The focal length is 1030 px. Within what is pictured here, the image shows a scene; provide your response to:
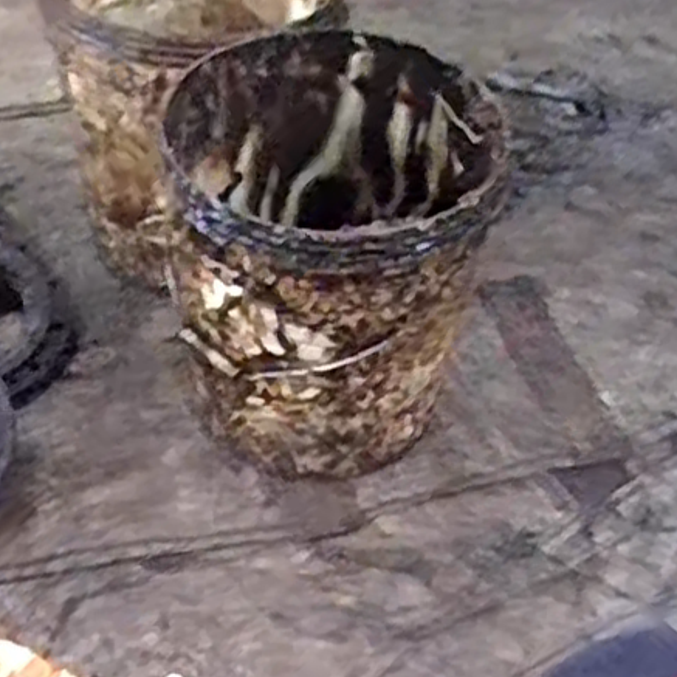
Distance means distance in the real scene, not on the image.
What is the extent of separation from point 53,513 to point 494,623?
40.6cm

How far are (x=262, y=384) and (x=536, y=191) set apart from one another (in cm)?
52.0

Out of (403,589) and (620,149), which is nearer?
(403,589)

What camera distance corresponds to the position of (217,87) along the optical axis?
3.121 ft

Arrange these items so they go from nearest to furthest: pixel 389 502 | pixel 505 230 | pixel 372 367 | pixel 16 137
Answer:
1. pixel 372 367
2. pixel 389 502
3. pixel 505 230
4. pixel 16 137

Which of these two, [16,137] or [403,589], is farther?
[16,137]

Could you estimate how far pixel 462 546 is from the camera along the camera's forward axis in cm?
92.8

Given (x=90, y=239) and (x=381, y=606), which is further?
(x=90, y=239)

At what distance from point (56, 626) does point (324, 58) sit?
0.562 m

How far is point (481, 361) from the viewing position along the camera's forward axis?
41.91 inches

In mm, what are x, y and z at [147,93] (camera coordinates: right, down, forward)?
(-178, -230, 992)

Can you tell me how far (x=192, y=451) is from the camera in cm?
100.7

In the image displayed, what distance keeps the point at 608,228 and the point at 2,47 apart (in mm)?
881

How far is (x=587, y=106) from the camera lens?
4.427 feet

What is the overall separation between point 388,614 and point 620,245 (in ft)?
1.811

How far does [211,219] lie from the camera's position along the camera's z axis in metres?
0.801

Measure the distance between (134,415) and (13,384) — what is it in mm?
129

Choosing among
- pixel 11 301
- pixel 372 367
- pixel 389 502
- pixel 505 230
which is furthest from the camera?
pixel 505 230

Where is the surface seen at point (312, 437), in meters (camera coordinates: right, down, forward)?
(-0.024, 0.089, 0.929)

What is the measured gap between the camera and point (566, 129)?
4.289ft

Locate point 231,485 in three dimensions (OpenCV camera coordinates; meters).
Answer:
(-0.101, 0.140, 0.985)

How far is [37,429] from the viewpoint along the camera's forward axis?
1.029 m

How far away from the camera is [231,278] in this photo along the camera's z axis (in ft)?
2.758
